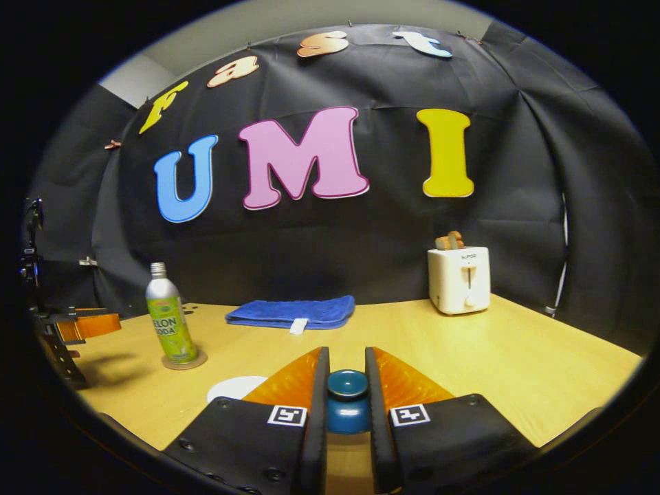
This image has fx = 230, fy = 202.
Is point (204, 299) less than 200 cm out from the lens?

Yes

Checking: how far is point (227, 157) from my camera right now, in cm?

Roughly 63.9 cm

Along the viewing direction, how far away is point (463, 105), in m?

Roughly 0.457 m

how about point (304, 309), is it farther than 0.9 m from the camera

No

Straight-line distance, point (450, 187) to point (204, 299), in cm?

Roughly 99.6 cm

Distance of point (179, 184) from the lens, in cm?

Roughly 66.6 cm

